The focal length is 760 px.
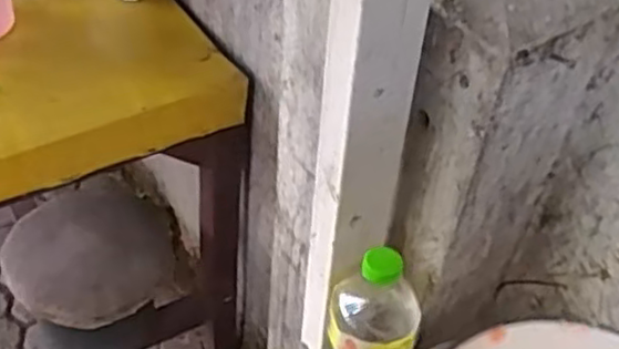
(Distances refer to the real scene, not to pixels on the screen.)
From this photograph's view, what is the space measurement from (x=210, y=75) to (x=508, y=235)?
545 millimetres

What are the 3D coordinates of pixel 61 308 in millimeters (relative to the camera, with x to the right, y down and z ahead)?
(-399, 217, 1190)

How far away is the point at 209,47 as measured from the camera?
3.920ft

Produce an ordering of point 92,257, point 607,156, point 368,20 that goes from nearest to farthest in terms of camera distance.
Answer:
point 368,20 → point 607,156 → point 92,257

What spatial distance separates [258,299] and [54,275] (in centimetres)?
44.7

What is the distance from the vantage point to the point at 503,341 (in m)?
0.339

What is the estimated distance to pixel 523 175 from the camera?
0.681 meters

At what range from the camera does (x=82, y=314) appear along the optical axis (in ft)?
3.916

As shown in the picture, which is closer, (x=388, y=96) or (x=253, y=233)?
(x=388, y=96)

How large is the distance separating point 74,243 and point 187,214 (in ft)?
1.812

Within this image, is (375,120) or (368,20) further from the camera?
(375,120)

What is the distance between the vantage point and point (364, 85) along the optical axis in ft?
1.866

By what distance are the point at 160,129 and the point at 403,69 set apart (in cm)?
60.9

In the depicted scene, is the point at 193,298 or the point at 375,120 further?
the point at 193,298

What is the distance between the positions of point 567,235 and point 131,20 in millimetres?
822

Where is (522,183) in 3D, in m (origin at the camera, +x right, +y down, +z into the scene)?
(0.177, 0.007, 0.690)

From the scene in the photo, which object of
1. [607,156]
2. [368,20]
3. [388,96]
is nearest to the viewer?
[368,20]

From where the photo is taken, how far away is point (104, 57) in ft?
4.059

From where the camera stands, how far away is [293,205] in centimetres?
92.9

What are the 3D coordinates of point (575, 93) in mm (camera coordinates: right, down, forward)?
(205, -64, 644)

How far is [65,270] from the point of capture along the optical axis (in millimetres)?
1208

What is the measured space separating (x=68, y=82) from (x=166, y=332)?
60.9 cm

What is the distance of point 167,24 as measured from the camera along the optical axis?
1.247 metres
